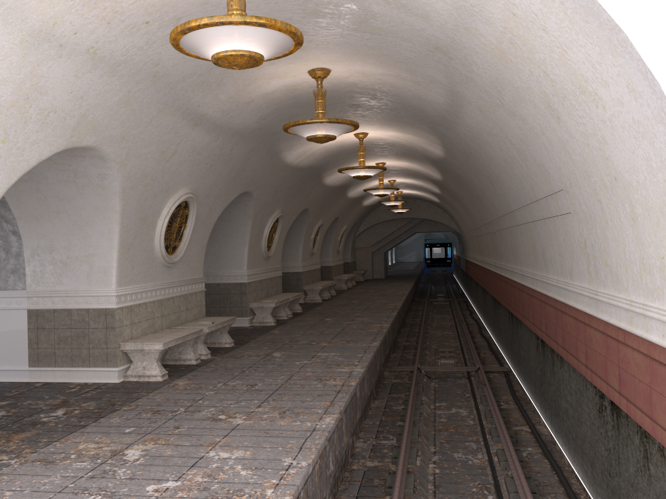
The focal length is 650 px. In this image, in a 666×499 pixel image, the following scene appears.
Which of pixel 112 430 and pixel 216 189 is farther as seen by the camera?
pixel 216 189

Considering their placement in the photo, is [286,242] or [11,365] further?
[286,242]

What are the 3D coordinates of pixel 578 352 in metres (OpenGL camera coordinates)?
(2.58, -1.08, -6.89)

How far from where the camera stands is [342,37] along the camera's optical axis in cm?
708

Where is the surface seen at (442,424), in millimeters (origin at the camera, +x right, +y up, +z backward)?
(1714, -2746, -10234)

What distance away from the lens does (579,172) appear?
5574mm

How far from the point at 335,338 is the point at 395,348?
17.9 feet

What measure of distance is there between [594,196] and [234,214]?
31.5 feet

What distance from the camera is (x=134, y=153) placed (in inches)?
308

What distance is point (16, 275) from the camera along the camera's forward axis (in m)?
8.66

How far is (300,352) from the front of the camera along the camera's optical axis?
1051cm

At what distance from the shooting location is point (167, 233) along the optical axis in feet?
32.1

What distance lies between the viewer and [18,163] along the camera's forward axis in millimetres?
5968

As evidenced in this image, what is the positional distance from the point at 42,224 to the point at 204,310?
383 centimetres

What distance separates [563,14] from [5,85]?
427 centimetres

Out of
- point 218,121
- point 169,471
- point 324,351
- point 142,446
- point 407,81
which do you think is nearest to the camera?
point 169,471

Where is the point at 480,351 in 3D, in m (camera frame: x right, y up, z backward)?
(3.71, -2.56, -16.46)

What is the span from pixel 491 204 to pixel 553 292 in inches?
207

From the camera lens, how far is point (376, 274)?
35.0 metres

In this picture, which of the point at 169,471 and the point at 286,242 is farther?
the point at 286,242

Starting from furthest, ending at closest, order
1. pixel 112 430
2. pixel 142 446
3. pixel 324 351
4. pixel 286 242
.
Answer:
1. pixel 286 242
2. pixel 324 351
3. pixel 112 430
4. pixel 142 446

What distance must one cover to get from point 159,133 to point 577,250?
16.6 ft

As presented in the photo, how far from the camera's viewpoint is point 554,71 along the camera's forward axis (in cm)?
466
